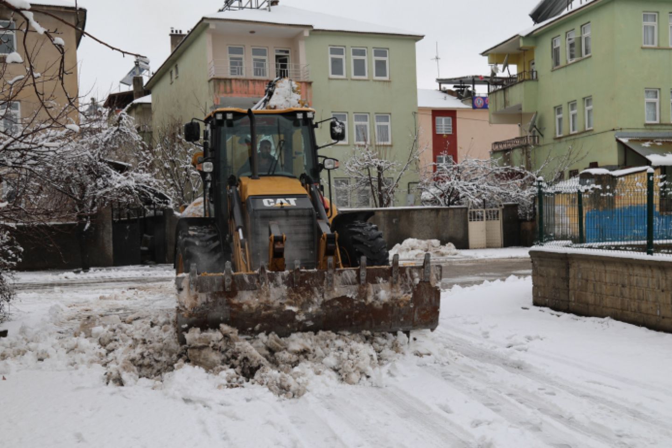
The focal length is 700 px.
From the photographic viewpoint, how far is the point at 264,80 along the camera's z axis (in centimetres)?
2988

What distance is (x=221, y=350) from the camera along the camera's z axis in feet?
21.8

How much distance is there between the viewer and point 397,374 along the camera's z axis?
6625mm

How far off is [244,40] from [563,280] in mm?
24557

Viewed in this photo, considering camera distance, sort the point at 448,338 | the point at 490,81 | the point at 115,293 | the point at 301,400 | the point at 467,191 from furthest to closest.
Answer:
the point at 490,81, the point at 467,191, the point at 115,293, the point at 448,338, the point at 301,400

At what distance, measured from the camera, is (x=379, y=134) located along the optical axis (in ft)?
109

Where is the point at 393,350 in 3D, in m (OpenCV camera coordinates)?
(0.59, 1.30, 7.24)

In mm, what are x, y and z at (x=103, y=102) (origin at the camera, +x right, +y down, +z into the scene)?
(-6424, -3351, 19469)

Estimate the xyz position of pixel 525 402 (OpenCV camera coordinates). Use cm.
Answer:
(153, 144, 568)

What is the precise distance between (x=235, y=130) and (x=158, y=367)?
11.4 ft

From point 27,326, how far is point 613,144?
957 inches

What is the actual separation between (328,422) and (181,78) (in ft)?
104

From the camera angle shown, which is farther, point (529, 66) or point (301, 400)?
point (529, 66)

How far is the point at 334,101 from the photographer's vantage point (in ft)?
106

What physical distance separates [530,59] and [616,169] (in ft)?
34.3

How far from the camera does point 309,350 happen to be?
6785 mm

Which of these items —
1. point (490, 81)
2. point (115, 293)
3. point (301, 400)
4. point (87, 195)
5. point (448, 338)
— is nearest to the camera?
point (301, 400)

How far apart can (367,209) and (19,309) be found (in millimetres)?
16447

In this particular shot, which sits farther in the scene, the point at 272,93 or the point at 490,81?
the point at 490,81

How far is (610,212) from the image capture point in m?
10.0

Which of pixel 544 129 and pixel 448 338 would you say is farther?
pixel 544 129

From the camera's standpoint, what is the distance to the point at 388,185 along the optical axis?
2958 centimetres

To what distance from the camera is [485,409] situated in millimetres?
5488
